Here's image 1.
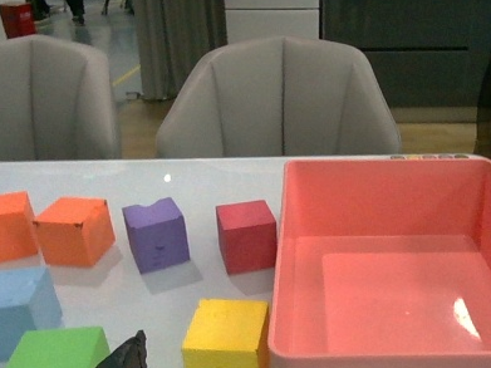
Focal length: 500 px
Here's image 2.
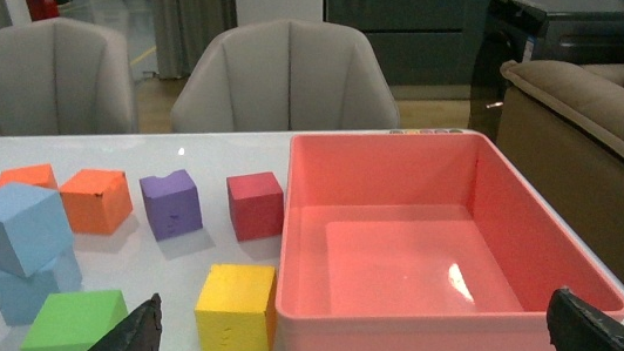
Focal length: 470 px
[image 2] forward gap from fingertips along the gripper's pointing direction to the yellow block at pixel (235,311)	20.6 centimeters
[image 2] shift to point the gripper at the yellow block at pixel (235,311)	left by 5.9 centimeters / down by 19.7 centimeters
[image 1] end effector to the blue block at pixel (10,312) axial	26.0 centimeters
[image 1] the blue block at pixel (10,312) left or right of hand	left
